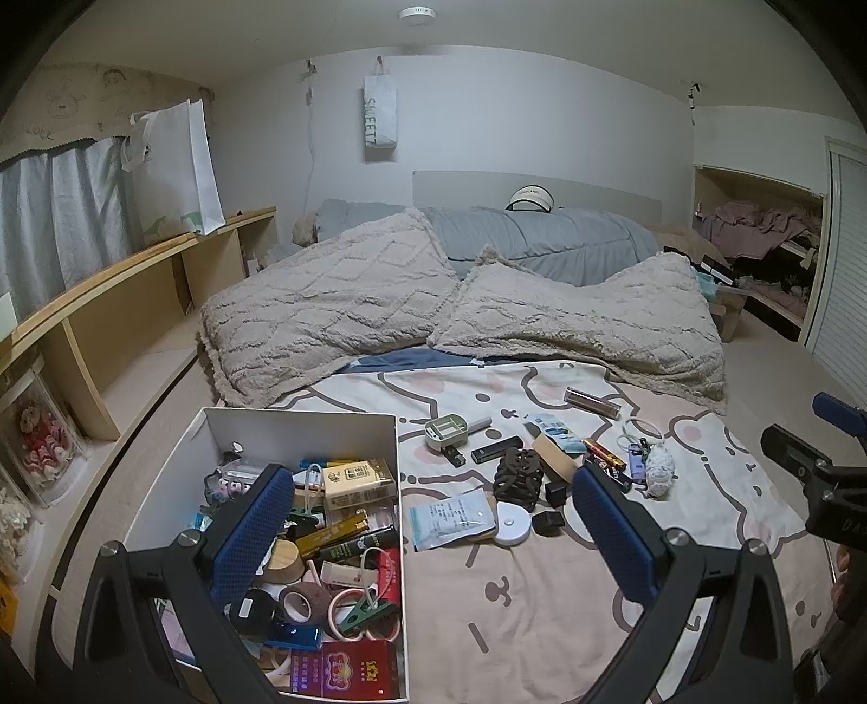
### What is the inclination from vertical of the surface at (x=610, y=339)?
73 degrees

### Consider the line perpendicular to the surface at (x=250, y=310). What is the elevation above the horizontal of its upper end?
71 degrees

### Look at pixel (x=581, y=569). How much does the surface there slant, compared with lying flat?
0 degrees

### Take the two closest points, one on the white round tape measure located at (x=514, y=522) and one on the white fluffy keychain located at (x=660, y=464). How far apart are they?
18 centimetres

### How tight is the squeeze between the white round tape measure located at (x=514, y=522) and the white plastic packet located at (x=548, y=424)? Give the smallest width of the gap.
12 centimetres

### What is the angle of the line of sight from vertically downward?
61 degrees

